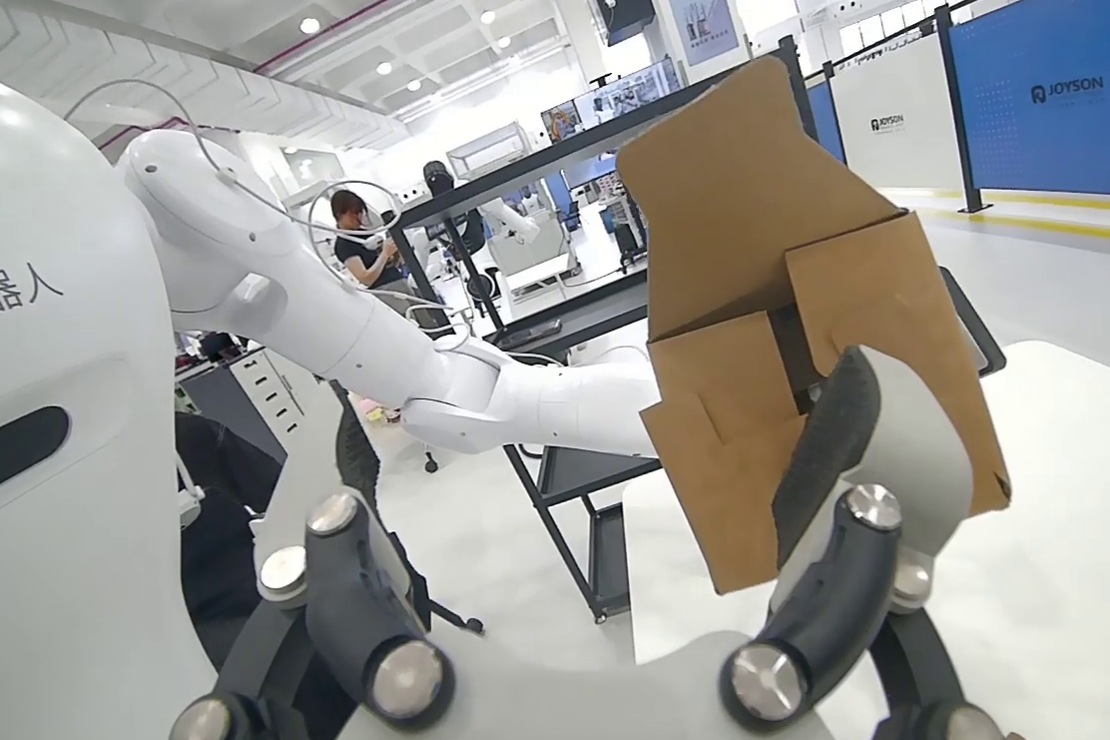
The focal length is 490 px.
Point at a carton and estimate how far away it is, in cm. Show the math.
Pixel: (780, 307)
Endpoints: (651, 355), (936, 266)
Apparent size = sqrt((936 - 651)^2 + (355 - 266)^2) = 299 px
Actual size ≈ 8.0 cm
Depth = focal length * actual size / apparent size = 490 * 8.0 / 299 = 13.1 cm
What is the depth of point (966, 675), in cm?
31.5
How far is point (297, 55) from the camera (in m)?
5.376
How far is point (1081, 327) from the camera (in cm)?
133.0
